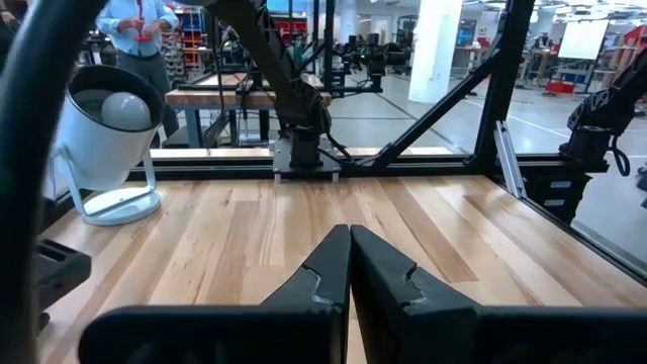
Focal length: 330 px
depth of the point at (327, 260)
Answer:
78 mm from the camera.
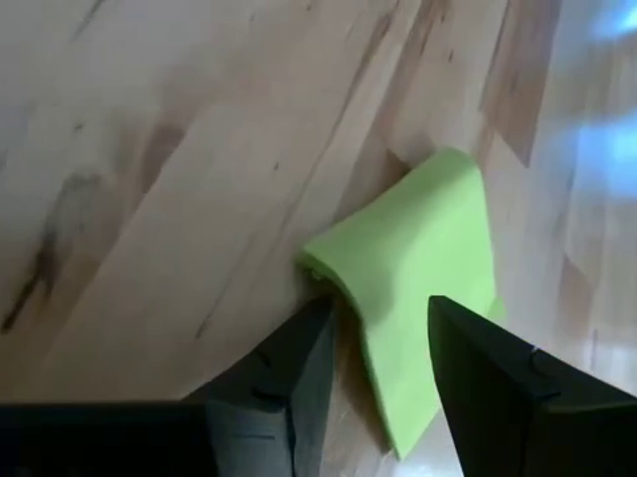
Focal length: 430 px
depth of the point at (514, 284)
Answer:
175 mm from the camera.
